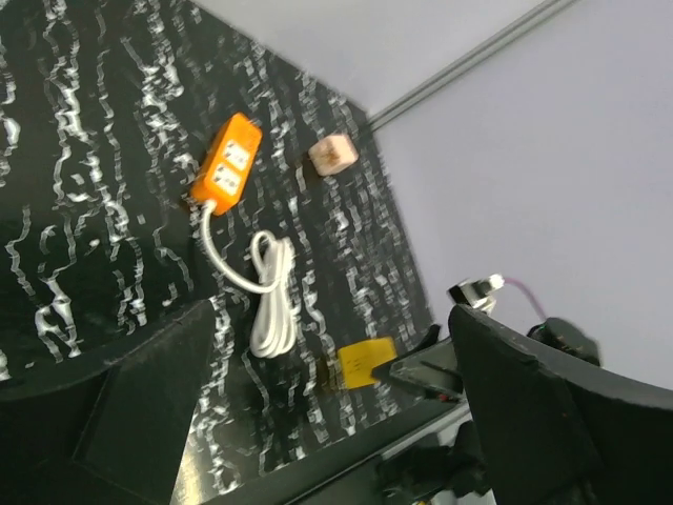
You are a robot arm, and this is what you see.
Which is more close to camera, the surface at [87, 460] or the surface at [437, 194]?

surface at [87, 460]

Is the separation between the surface at [513, 93] and the camera under 1600 mm? (Y/N)

Y.

I'd like the distance from the camera to the surface at [506, 438]. Measure in mm. Leave out the unit.

98

Please report the distance between the lens and the surface at [364, 104]. Measure in mm. Leave out the unit.

1024

Hey, which is nearer the camera, the surface at [432, 444] or the surface at [37, 45]?

surface at [37, 45]

